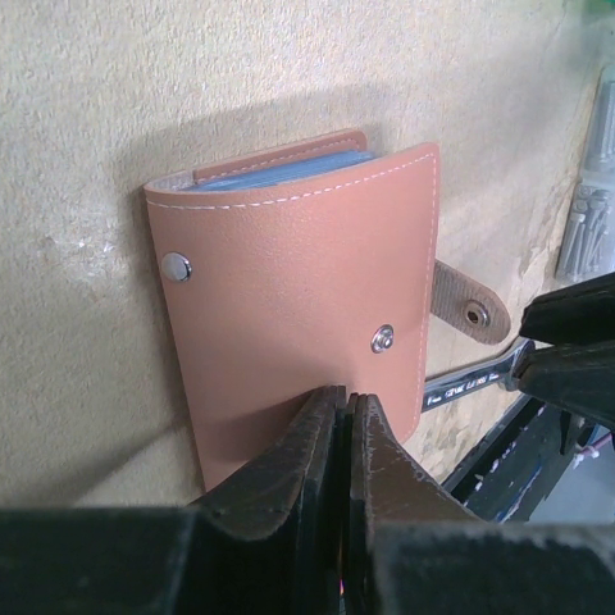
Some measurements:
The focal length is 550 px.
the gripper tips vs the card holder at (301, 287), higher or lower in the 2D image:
lower
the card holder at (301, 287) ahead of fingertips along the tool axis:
0.3 inches
